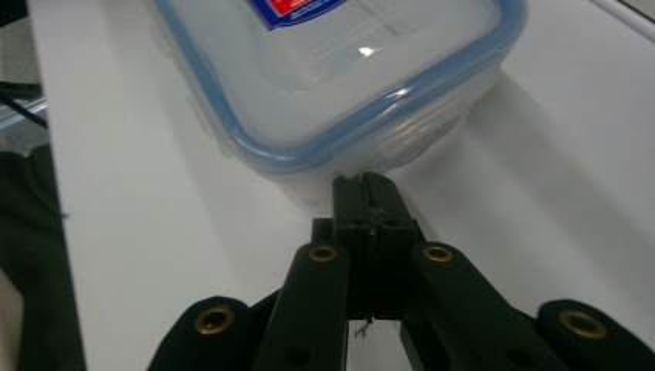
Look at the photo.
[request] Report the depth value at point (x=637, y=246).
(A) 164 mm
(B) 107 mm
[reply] B
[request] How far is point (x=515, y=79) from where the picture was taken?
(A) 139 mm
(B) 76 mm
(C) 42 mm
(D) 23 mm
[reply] A
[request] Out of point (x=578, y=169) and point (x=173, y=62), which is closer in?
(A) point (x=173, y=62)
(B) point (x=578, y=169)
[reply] B
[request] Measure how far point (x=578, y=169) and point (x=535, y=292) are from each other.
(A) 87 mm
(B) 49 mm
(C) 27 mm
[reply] B
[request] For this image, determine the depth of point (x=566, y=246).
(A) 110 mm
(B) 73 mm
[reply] A
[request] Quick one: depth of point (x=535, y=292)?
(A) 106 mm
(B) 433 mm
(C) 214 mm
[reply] A
